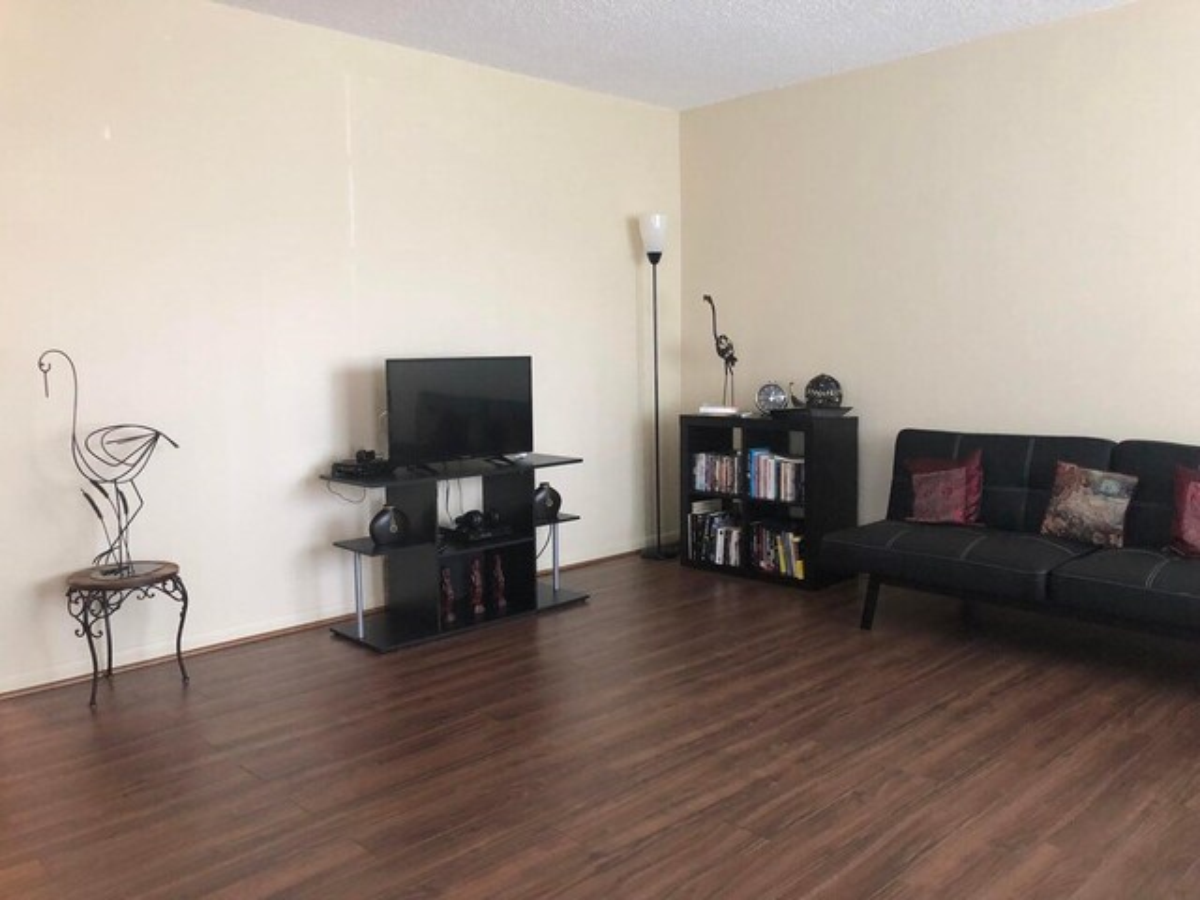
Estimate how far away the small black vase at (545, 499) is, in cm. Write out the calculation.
Opposite edges: (546, 481), (546, 521)
Real span ≈ 20.1 cm
Apparent span = 521 - 481 = 40 px
Focal length ≈ 980 px
Distance = focal length * real span / apparent span = 980 * 20.1 / 40 = 492.4 cm
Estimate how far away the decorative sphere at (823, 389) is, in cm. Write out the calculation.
Opposite edges: (803, 391), (843, 391)
Real span ≈ 20.8 cm
Apparent span = 843 - 803 = 40 px
Distance = focal length * real span / apparent span = 980 * 20.8 / 40 = 509.6 cm
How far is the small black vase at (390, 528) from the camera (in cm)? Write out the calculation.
Opposite edges: (387, 505), (387, 546)
Real span ≈ 18.3 cm
Apparent span = 546 - 505 = 41 px
Distance = focal length * real span / apparent span = 980 * 18.3 / 41 = 437.4 cm
